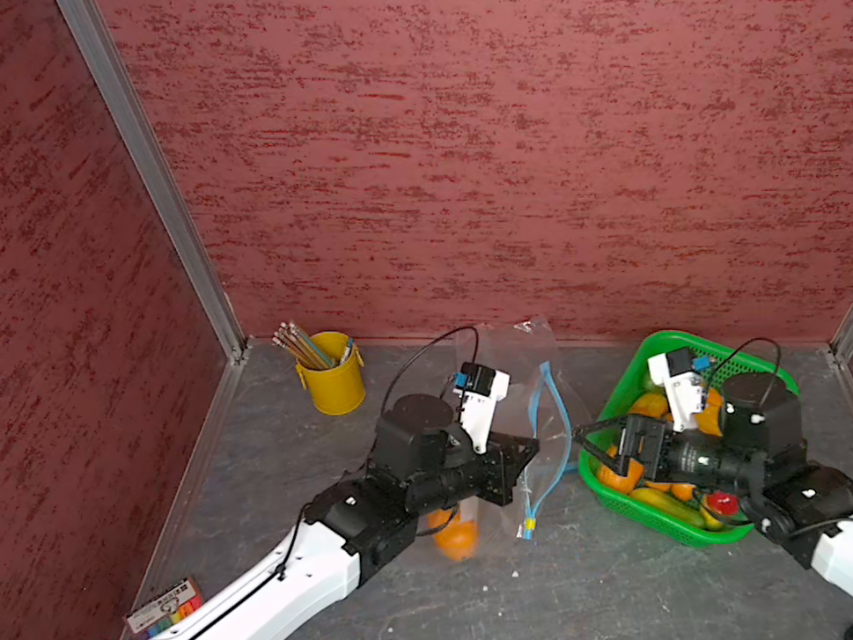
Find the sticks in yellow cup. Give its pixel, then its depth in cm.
(287, 334), 99.8 cm
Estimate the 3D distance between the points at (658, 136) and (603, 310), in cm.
34.5
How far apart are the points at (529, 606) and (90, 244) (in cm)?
77.3
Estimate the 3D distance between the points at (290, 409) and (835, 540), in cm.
90.5
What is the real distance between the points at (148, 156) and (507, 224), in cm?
54.6
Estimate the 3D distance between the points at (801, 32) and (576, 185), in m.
0.352
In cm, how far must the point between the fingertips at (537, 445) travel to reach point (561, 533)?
26.9
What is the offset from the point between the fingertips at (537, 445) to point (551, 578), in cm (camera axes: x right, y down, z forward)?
2.8, 20.6, 17.5
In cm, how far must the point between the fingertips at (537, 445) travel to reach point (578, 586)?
28.1
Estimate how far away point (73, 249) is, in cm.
81.7
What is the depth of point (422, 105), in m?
0.898
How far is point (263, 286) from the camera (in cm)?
116.8
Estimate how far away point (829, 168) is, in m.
0.980
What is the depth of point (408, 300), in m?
1.181
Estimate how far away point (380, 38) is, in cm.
83.0
